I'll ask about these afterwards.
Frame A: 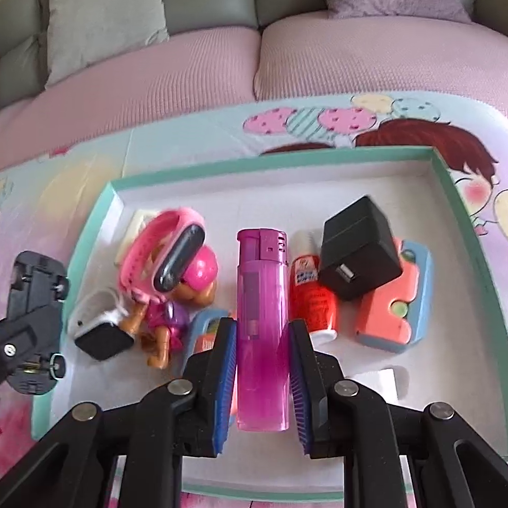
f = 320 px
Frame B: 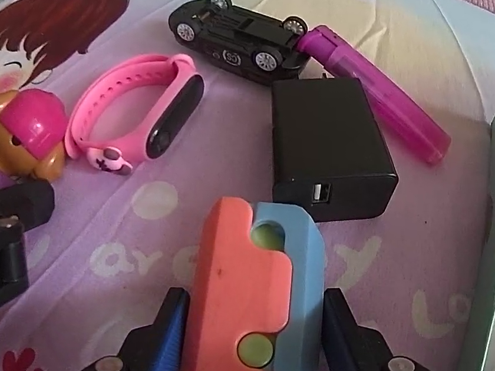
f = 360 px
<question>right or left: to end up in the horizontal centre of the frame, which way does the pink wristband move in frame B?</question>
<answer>Right</answer>
